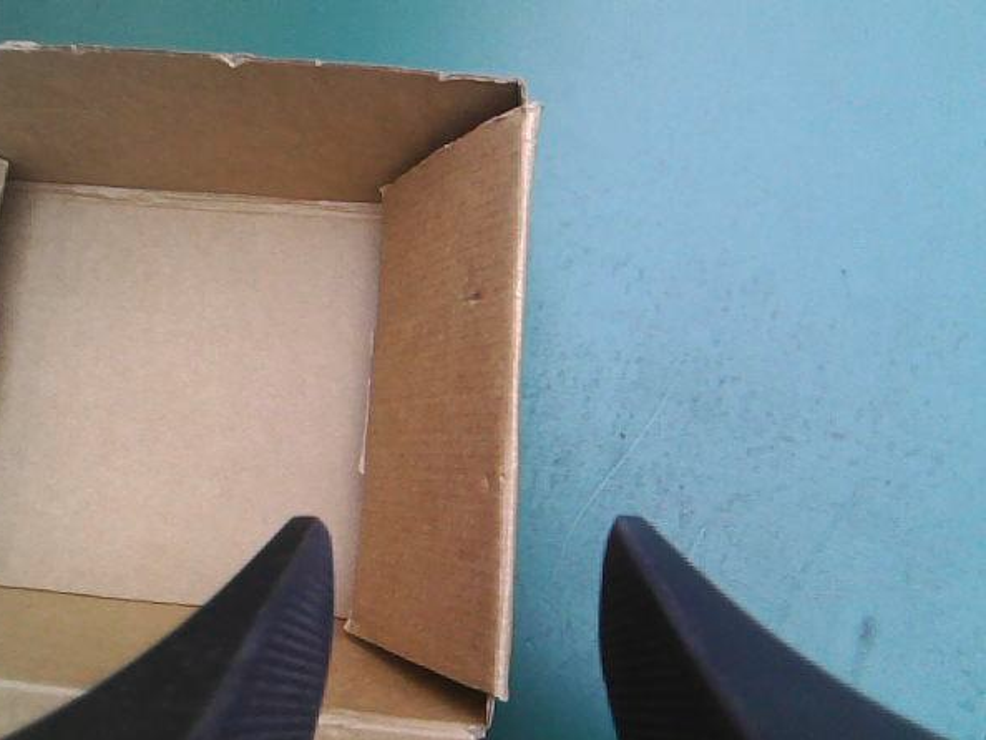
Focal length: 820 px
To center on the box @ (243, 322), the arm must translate left.
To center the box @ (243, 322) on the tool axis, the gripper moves 0.084 m left and 0.026 m down.
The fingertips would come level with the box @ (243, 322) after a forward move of 0.200 m.
